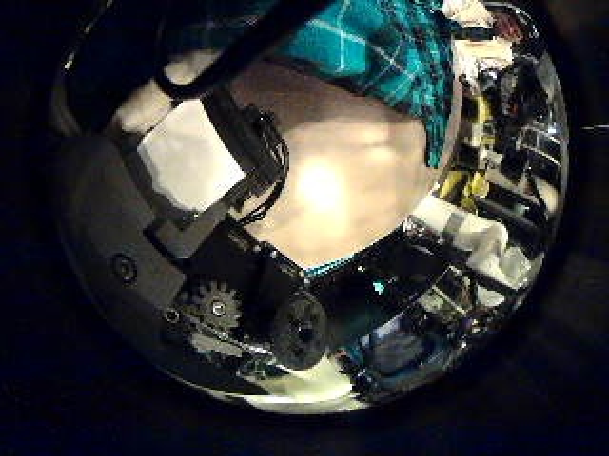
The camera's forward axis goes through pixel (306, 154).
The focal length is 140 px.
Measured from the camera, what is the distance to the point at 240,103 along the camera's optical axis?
0.120 m

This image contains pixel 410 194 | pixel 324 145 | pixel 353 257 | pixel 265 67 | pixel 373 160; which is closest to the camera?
pixel 265 67

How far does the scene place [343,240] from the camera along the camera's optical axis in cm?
20.4

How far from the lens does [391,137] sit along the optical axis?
18.8 cm

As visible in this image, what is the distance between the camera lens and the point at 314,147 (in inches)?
6.05

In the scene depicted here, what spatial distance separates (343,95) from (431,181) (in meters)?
0.302

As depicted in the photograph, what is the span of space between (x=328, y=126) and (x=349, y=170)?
0.203 feet

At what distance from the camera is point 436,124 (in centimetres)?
21.2

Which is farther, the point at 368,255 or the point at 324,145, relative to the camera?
the point at 368,255

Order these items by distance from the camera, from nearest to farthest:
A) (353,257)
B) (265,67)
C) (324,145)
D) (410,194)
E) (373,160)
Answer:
(265,67) → (324,145) → (373,160) → (410,194) → (353,257)

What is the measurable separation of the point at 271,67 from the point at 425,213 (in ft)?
1.559

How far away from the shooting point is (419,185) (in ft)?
0.805

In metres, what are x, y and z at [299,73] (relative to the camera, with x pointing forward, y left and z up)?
(0.131, 0.007, 0.080)

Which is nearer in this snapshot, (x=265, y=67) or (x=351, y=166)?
(x=265, y=67)

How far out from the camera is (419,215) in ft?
1.053

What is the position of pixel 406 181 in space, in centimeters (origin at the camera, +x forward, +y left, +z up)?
(22.3, -17.8, -5.0)

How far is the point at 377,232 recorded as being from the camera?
0.231 metres

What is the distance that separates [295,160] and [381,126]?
123mm

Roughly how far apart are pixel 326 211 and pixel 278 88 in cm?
15.5

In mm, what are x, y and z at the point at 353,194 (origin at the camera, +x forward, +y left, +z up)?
(186, -63, -56)

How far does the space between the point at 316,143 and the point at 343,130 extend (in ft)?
0.117

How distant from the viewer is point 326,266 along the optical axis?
30.1 centimetres
